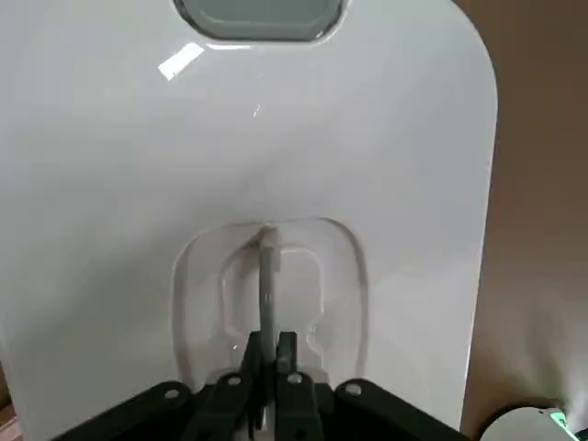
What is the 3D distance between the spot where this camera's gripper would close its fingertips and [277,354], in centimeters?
2.5

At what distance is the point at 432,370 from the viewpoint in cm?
20.6

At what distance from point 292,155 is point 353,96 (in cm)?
3.7

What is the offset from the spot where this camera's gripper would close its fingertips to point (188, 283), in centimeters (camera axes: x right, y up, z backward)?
(-4.0, 2.6, -0.8)

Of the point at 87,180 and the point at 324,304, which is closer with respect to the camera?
the point at 87,180

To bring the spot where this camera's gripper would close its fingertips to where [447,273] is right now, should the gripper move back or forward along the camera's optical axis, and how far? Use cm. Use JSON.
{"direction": "forward", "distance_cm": 3.2}

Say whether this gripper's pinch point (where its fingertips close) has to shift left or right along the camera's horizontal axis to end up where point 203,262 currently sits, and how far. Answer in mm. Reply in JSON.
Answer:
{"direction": "left", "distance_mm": 33}

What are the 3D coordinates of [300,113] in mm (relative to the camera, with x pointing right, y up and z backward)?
(2, 46, -151)

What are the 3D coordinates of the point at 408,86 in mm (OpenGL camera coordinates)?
(51, 60, -158)

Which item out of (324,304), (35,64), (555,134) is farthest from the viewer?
(555,134)

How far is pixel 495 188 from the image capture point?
1.250 feet

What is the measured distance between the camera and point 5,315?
0.15 metres

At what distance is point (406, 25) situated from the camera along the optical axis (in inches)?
6.01

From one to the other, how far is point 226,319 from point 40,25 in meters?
0.14

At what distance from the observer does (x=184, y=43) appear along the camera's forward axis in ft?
0.46

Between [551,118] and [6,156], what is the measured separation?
446mm

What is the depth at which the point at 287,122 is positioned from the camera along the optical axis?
0.495 feet

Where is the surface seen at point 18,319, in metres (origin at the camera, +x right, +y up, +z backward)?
(-0.119, -0.042, -0.152)

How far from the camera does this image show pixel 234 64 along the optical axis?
143 mm

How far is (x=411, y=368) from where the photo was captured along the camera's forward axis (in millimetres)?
204

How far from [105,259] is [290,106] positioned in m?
0.10

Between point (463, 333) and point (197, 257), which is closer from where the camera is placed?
point (197, 257)

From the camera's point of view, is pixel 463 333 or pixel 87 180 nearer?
pixel 87 180

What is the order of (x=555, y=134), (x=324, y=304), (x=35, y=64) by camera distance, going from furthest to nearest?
(x=555, y=134) > (x=324, y=304) > (x=35, y=64)

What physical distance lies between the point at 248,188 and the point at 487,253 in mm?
352

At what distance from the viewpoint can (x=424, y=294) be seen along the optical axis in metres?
0.19

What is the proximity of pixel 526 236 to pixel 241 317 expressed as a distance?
38.0 cm
